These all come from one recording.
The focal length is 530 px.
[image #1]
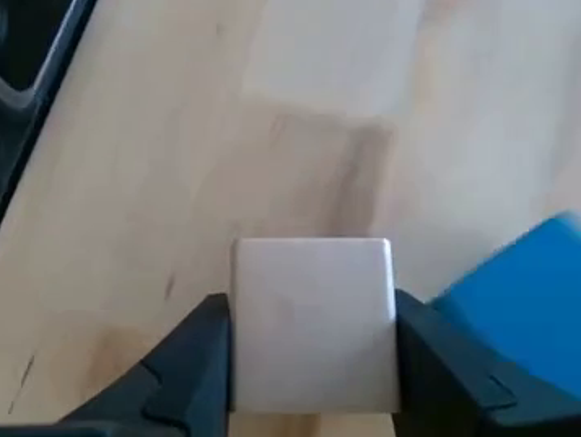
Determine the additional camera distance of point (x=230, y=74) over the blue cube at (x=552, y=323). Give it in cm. Approximately 4.6 cm
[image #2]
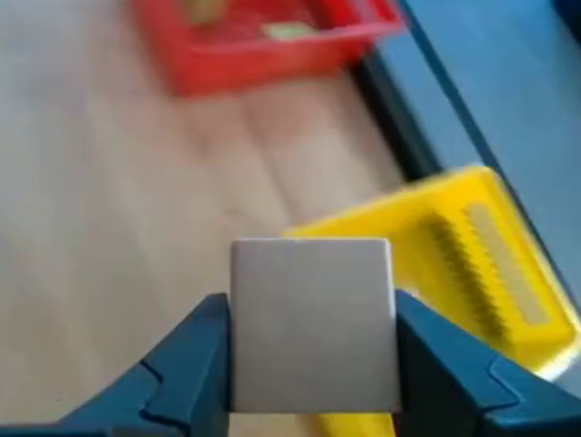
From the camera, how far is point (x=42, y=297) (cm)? Approximately 22.9 cm
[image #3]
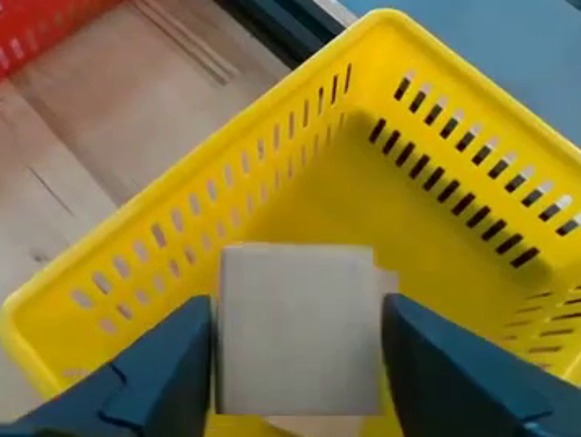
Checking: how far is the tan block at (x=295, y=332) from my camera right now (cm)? Approximately 9.7 cm
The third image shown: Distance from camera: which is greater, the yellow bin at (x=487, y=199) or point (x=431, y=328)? The yellow bin at (x=487, y=199)
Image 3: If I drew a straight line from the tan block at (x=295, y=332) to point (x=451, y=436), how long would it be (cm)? Approximately 3.1 cm
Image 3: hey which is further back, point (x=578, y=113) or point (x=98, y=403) Point (x=578, y=113)
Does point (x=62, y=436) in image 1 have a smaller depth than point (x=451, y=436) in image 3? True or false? True
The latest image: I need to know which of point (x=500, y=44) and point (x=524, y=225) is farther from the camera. Point (x=500, y=44)
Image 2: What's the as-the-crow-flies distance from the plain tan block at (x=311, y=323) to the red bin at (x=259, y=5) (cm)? Approximately 31.3 cm
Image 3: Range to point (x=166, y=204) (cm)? Approximately 14.7 cm
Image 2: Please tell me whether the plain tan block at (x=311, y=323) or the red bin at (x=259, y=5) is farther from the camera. The red bin
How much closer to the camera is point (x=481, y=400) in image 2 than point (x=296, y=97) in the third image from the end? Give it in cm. 8.0 cm
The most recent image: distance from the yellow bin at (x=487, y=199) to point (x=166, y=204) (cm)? Approximately 11.3 cm
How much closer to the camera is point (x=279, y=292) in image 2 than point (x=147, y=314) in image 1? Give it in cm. 3.6 cm
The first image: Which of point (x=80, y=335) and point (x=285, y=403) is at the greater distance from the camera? Point (x=80, y=335)
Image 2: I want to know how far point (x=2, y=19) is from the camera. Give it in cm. Approximately 26.9 cm
